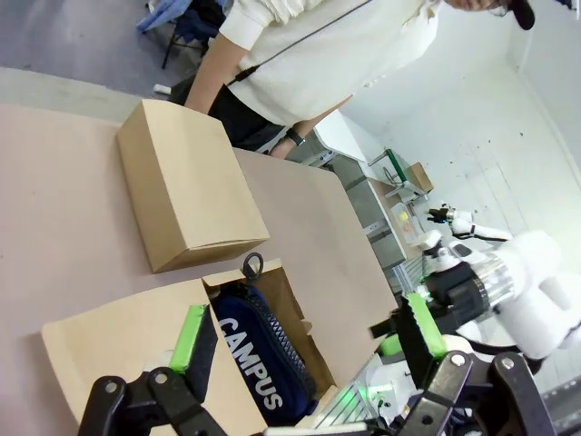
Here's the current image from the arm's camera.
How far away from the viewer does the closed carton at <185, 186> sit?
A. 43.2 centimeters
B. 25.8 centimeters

A

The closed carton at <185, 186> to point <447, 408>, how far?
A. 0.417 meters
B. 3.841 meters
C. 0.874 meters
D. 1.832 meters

A

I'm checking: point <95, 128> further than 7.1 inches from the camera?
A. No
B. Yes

B

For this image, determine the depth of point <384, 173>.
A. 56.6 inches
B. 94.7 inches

B

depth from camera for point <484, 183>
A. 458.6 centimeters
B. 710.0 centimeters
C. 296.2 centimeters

C

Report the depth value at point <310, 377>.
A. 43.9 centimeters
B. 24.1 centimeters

A

